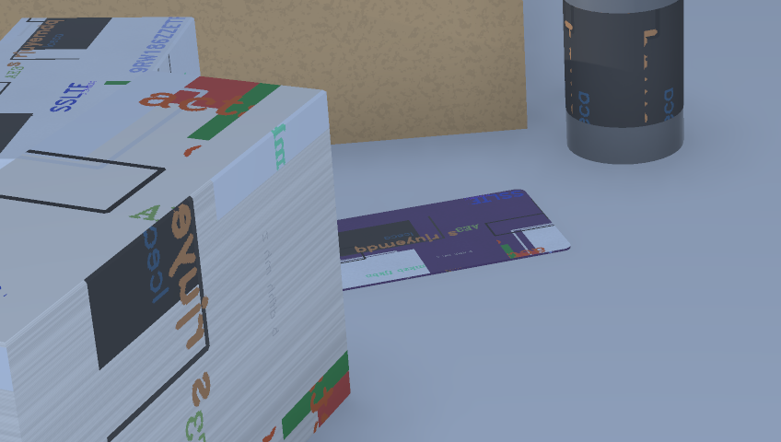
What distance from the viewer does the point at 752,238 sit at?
2.266 feet

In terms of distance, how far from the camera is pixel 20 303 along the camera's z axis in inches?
18.04

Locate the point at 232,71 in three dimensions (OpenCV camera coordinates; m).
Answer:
(-0.061, -0.058, 0.775)

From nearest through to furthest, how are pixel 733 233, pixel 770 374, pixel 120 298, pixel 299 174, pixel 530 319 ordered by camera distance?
pixel 120 298 → pixel 299 174 → pixel 770 374 → pixel 530 319 → pixel 733 233

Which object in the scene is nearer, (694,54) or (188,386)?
(188,386)

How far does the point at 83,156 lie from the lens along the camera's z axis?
1.755 feet

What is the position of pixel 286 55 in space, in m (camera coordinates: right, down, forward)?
(-0.040, -0.064, 0.773)

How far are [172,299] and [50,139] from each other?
71 millimetres

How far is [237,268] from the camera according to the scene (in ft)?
1.750

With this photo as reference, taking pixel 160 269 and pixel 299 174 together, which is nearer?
pixel 160 269

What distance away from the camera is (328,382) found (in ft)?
1.951

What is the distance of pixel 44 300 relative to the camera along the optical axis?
0.459 metres

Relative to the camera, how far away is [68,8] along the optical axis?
760mm

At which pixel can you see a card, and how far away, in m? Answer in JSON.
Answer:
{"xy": [444, 238], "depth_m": 0.705}

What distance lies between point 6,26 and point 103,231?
291mm

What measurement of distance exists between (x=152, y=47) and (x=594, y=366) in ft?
0.616

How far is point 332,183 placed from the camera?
1.902 feet

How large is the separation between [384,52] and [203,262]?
27.3 cm
